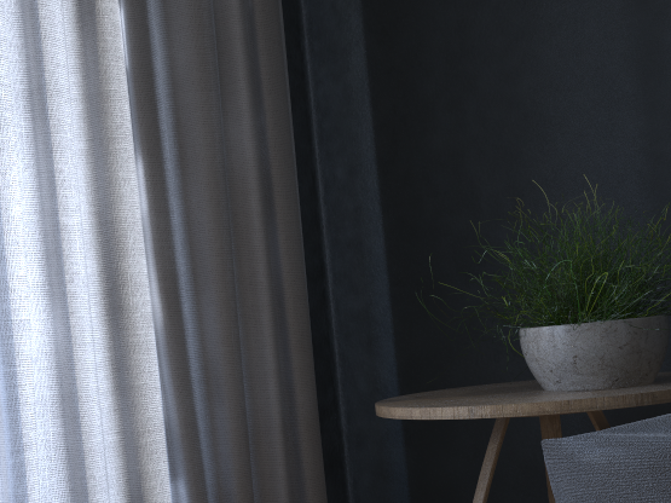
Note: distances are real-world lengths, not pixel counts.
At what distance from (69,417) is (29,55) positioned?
0.66 metres

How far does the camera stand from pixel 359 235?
2.67 metres

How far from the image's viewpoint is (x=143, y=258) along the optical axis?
2035 millimetres

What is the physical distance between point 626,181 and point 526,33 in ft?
1.30

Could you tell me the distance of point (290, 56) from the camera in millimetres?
2742

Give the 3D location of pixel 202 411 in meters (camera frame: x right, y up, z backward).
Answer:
(-0.27, -0.33, -2.16)

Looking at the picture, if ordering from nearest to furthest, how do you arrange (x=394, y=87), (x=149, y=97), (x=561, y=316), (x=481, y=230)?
(x=561, y=316) → (x=149, y=97) → (x=481, y=230) → (x=394, y=87)

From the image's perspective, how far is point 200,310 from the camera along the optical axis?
2.18 m

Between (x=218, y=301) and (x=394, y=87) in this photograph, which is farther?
(x=394, y=87)

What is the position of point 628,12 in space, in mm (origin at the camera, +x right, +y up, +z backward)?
(566, 462, -2206)

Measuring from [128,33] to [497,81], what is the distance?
0.81 metres

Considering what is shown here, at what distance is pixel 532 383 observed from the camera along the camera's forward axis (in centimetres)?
206

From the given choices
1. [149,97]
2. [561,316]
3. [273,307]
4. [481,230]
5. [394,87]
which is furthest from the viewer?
[394,87]

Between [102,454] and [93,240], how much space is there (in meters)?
0.41

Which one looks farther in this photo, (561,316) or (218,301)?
(218,301)

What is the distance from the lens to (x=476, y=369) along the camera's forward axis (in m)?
2.44

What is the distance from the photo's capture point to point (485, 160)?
7.96 ft

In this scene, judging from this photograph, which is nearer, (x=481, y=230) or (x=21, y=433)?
(x=21, y=433)

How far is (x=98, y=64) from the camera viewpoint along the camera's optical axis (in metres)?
2.03

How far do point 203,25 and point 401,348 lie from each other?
0.89 meters

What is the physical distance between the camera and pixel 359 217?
2.67 m

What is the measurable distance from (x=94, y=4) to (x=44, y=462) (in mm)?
865

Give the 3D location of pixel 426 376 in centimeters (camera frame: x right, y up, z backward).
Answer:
(21, -29, -253)
